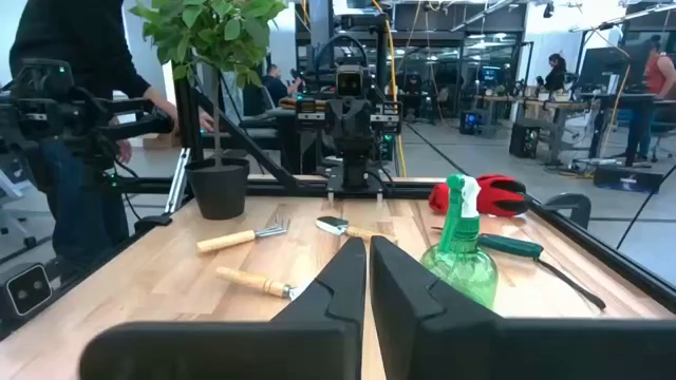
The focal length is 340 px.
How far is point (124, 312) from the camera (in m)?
0.384
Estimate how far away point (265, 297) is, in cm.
41.4
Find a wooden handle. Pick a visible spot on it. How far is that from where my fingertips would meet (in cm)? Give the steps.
Where the fingertips would meet: at (367, 250), depth ≈ 10.9 cm
Wooden handle: at (255, 281), depth ≈ 41.9 cm
Ahead = object depth − fingertip depth = 41.9 − 10.9 = 31.0 cm
Right of the fingertips ≈ -10.8 cm
Down from the fingertips ≈ 9.1 cm
Straight-line distance = √(ahead² + right² + down²) = √(31.0² + (-10.8)² + 9.1²) = 34.1 cm
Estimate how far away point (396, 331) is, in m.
0.074
